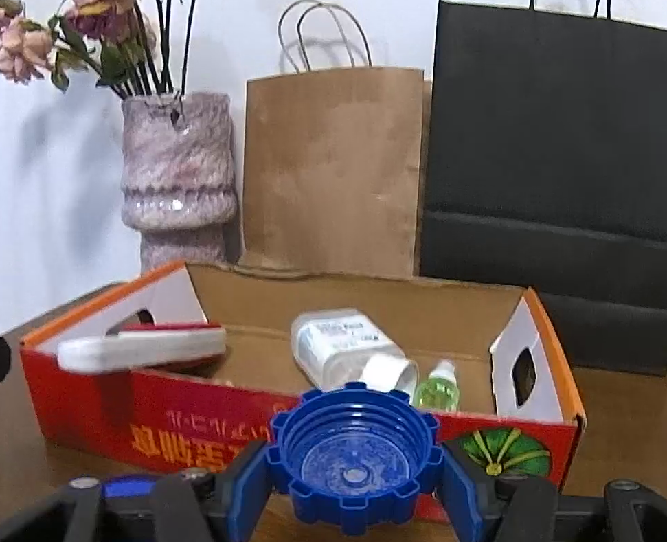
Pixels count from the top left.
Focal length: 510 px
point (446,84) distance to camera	16.5 inches
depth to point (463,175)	16.9 inches
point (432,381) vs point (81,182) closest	point (432,381)
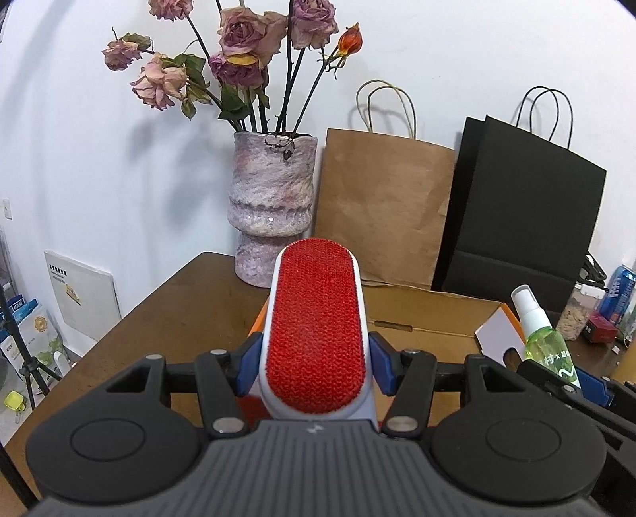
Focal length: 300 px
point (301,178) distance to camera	15.8 inches
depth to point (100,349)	11.1 inches
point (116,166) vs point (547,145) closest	point (547,145)
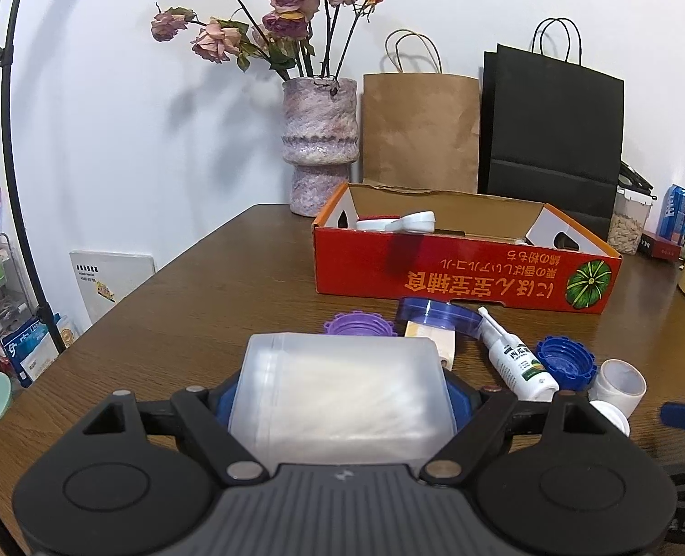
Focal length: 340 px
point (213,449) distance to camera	2.5 inches
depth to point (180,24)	16.3 inches
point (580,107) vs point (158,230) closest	point (580,107)
